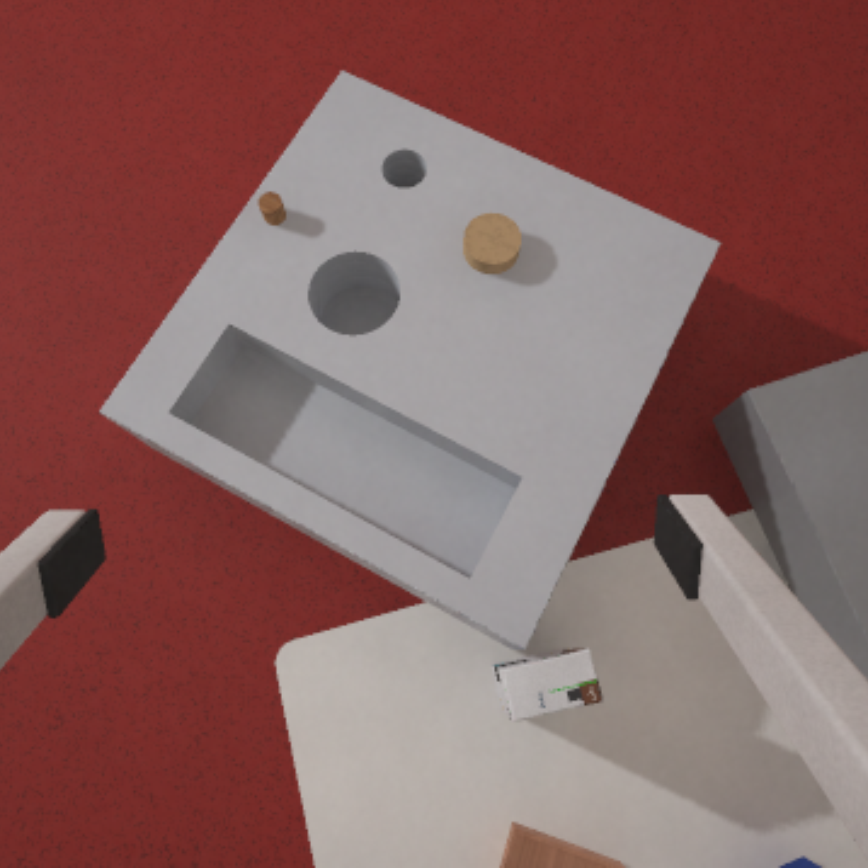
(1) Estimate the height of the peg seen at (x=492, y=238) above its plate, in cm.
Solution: approx. 1.0 centimetres
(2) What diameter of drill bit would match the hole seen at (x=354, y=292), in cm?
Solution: approx. 4.0 centimetres
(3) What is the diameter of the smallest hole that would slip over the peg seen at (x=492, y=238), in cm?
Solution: approx. 2.5 centimetres
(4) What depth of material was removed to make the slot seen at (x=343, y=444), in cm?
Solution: approx. 2.4 centimetres
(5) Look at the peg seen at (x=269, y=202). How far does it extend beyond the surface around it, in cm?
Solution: approx. 1.1 centimetres
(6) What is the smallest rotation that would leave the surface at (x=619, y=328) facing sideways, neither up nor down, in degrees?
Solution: approx. 90 deg
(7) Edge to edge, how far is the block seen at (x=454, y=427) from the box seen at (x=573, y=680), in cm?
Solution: approx. 0.5 centimetres
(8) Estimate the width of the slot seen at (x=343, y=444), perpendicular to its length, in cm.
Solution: approx. 4.5 centimetres
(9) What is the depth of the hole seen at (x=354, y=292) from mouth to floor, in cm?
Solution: approx. 3.3 centimetres
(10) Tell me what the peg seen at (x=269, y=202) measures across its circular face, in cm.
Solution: approx. 1.0 centimetres
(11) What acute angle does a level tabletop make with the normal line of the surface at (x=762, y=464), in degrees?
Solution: approx. 0 deg
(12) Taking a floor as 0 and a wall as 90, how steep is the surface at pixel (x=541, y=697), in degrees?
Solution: approx. 0 deg
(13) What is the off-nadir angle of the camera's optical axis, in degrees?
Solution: approx. 15 deg
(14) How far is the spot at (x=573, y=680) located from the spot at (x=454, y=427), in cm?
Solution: approx. 10.6 centimetres
